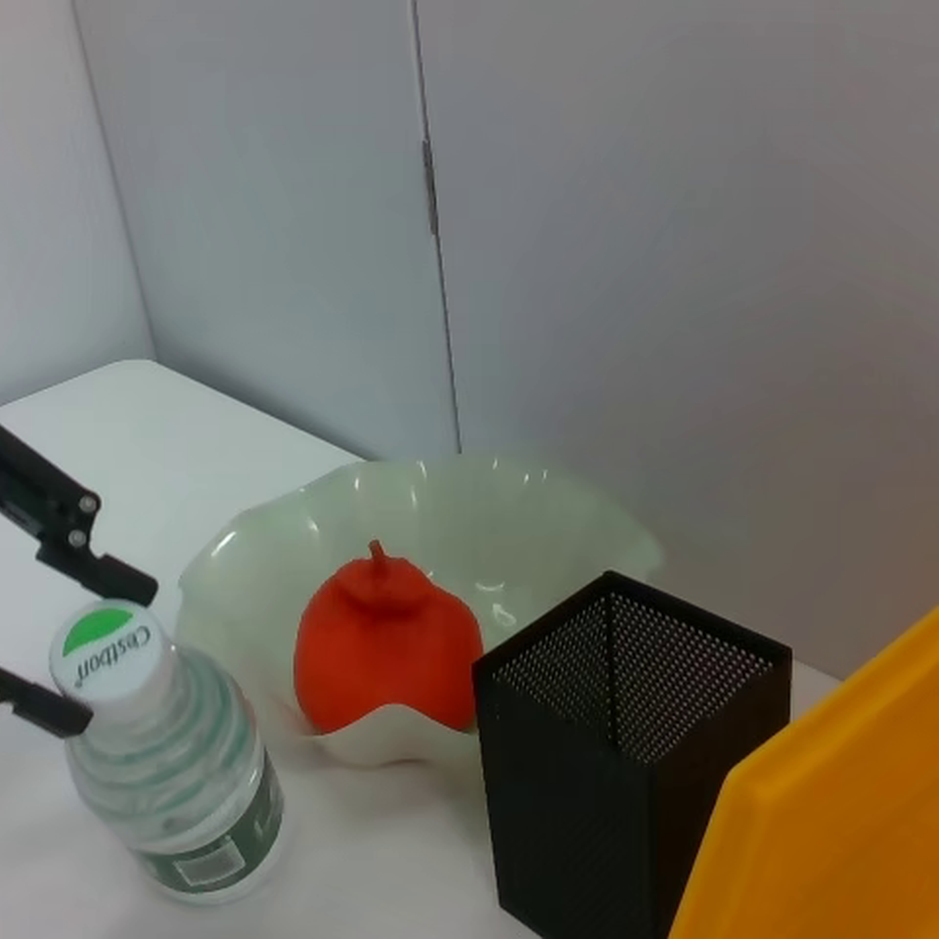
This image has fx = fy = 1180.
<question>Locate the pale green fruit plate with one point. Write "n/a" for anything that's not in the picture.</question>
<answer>(548, 521)</answer>
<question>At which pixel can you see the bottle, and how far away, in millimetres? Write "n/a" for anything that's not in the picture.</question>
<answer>(178, 801), 421 mm</answer>
